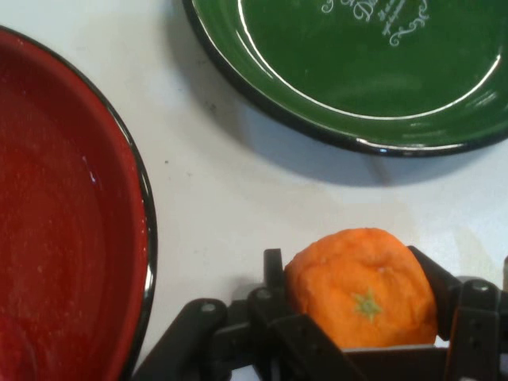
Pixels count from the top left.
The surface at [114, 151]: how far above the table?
3.0 centimetres

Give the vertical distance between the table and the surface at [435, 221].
0.0 centimetres

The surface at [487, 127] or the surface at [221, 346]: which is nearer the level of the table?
the surface at [487, 127]

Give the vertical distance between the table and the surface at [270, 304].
9.5 centimetres

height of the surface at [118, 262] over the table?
1.5 centimetres

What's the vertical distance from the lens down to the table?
22.5 centimetres

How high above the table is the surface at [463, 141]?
2.9 centimetres

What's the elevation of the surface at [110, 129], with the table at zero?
3.2 centimetres

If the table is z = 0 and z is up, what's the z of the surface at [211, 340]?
9.5 centimetres

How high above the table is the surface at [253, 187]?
0.0 centimetres

